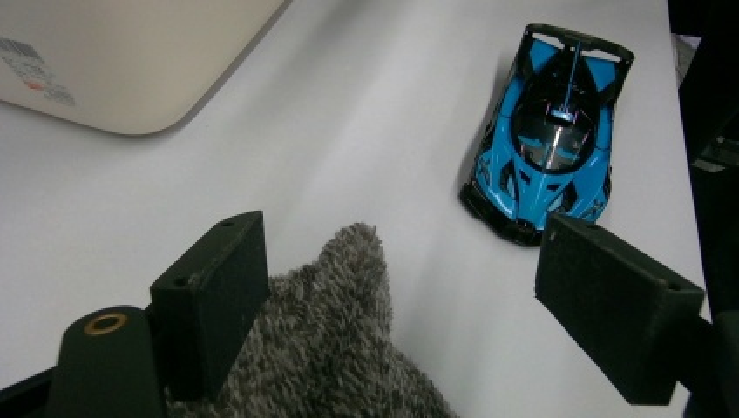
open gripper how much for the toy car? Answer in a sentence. Side to side, the width of the toy car is about 0.065 m.
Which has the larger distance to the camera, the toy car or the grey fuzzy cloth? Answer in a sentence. For the toy car versus the grey fuzzy cloth, the deeper object is the toy car.
